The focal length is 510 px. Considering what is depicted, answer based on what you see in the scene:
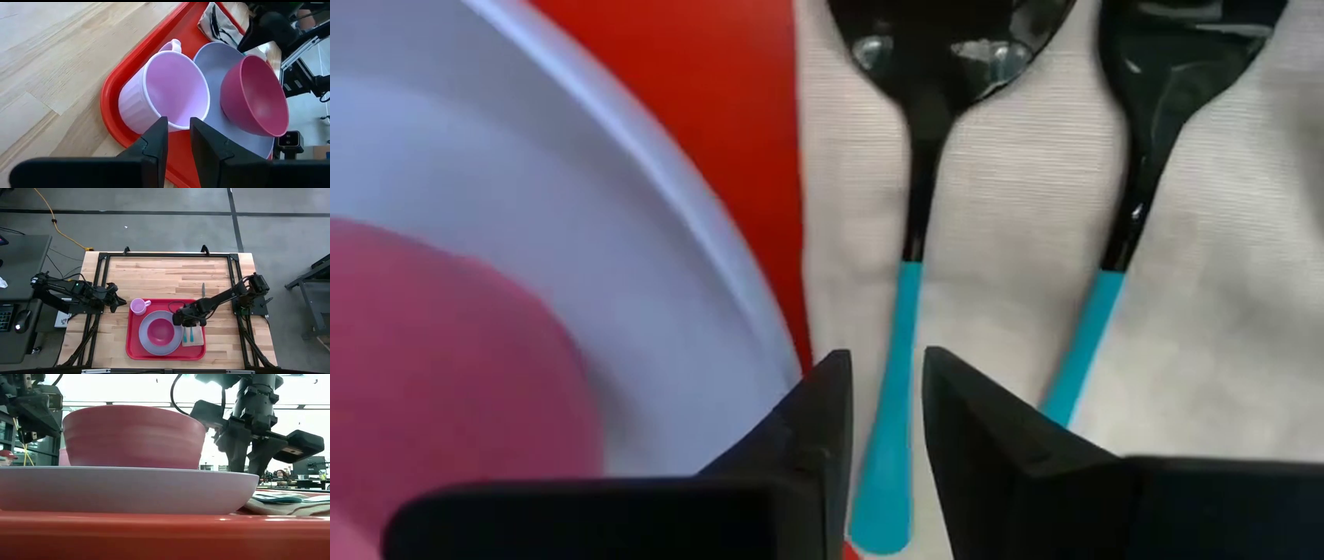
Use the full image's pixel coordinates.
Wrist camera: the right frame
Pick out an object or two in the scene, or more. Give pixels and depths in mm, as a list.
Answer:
- tan napkin [998, 234]: 102 mm

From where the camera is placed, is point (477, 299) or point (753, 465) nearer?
point (753, 465)

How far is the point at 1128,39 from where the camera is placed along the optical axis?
80 mm

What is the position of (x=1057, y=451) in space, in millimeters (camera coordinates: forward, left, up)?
(61, -27, -21)

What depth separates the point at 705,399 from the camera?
0.17 meters

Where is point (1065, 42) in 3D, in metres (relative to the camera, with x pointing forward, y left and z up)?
(0.083, -0.038, 0.040)

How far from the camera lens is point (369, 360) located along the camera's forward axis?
0.10 metres

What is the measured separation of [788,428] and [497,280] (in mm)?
129

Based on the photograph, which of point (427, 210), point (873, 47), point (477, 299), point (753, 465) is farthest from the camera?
point (427, 210)

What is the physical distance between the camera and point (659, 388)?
0.570ft

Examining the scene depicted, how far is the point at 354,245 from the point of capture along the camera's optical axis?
11.5cm

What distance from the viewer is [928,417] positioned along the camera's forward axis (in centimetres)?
9.4

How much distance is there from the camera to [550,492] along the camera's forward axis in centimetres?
3.5

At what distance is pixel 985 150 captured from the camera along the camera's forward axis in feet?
0.31

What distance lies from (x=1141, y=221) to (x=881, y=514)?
0.11 meters

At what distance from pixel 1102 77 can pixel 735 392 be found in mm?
132

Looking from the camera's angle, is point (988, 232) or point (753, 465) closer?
point (753, 465)

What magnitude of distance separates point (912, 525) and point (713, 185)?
4.63 inches
